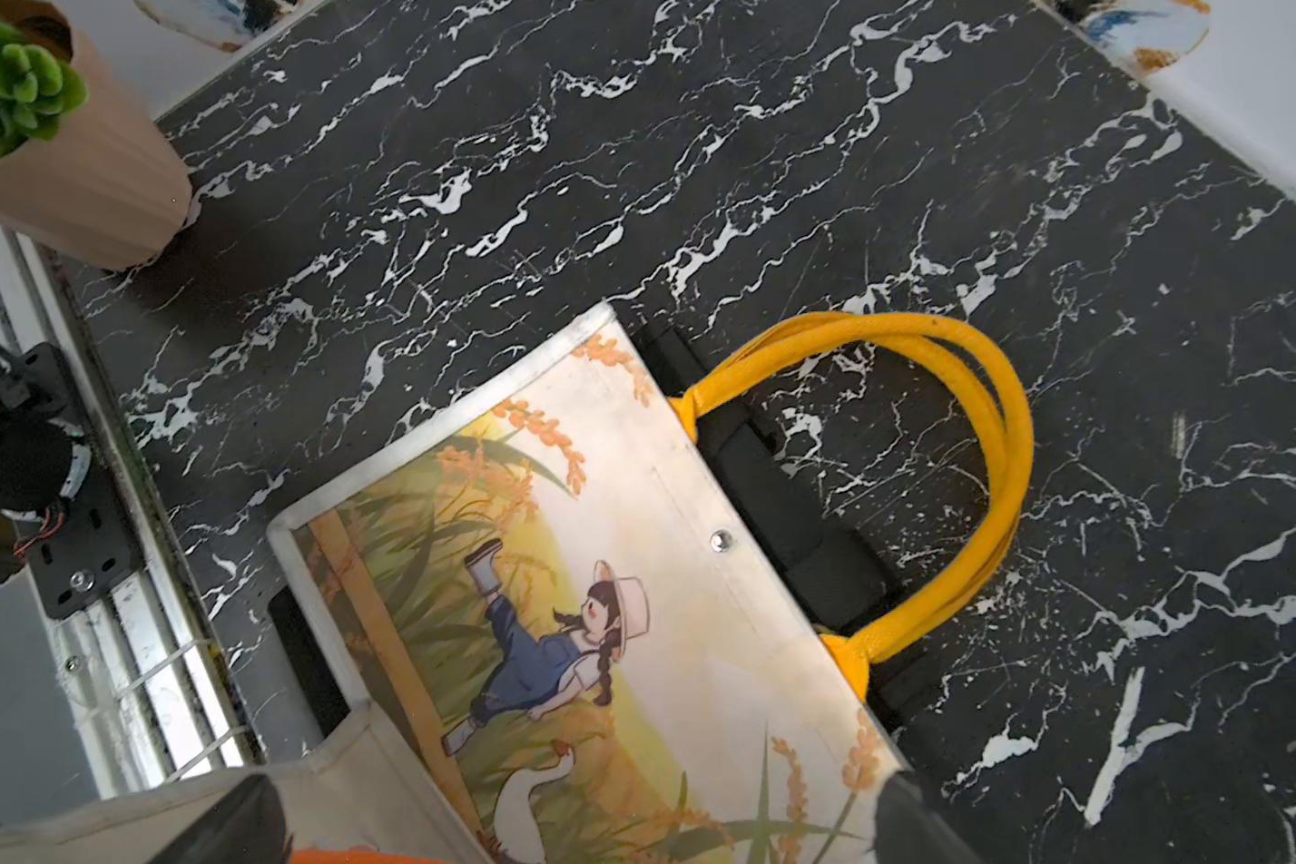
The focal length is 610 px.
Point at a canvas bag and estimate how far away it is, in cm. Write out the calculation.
Location: (543, 595)
Opposite edges: (441, 791), (1026, 407)
Apparent size = √((1026 − 441)² + (791 − 407)²) = 700 px
Actual size ≈ 37.7 cm
Distance from the camera = focal length × actual size / apparent size = 610 × 37.7 / 700 = 32.9 cm
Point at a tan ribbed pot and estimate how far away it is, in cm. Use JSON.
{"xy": [89, 191], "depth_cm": 41.5}
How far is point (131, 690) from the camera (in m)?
0.397
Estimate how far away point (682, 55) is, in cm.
46.7
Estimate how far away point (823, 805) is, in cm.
30.2
